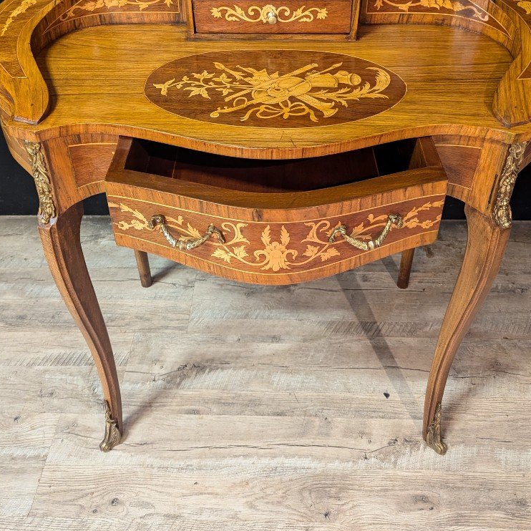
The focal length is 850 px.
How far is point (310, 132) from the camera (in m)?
1.123
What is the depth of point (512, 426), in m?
1.522
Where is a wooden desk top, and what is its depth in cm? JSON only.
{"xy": [396, 41], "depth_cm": 132.3}
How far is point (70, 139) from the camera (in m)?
1.175
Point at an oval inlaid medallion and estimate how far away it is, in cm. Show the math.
Pixel: (273, 88)
Endpoints: (144, 86), (405, 88)
Span in pixels = √((405 - 144)² + (88 - 86)²) = 261 px
Physical span ≈ 37.3 cm
Depth = focal length × physical span / span in pixels = 850 × 37.3 / 261 = 121.5 cm
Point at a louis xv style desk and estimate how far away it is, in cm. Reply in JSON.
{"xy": [276, 91], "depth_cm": 120.2}
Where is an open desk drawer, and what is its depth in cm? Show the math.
Pixel: (273, 209)
Endpoints: (108, 204), (441, 209)
Span in pixels = √((441 - 108)² + (209 - 204)²) = 333 px
Physical span ≈ 44.7 cm
Depth = focal length × physical span / span in pixels = 850 × 44.7 / 333 = 114.1 cm
